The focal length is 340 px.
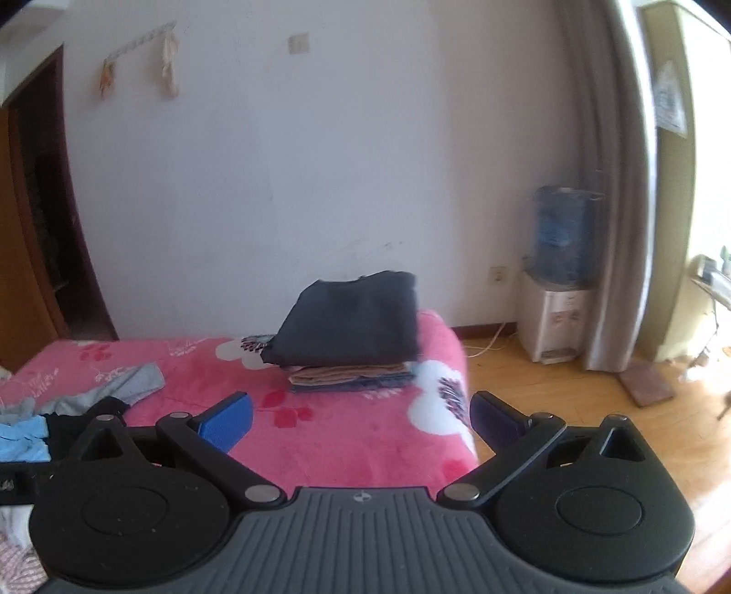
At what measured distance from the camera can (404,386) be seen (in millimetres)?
594

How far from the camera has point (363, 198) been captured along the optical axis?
4.228ft

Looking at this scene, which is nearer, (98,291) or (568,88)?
(568,88)

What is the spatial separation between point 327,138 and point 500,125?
2.193ft

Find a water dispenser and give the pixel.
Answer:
(558, 291)

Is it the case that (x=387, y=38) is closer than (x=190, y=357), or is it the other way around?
(x=190, y=357)

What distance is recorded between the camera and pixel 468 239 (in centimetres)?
133.3

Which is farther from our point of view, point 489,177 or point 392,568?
point 489,177

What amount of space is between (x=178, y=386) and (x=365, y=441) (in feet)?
1.422

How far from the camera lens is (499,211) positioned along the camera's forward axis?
1.261 metres

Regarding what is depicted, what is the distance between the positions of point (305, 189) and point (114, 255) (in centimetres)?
114.4

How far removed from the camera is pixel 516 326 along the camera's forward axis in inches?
58.34

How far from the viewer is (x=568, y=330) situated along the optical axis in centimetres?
123.1

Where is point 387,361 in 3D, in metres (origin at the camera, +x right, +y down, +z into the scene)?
(0.041, 0.075, 0.548)

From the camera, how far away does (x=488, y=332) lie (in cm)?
152.7

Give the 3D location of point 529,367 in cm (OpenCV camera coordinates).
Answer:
(69.1, 21.7, 129.7)

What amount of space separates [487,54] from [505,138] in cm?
35.1

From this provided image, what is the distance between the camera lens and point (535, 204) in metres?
1.228
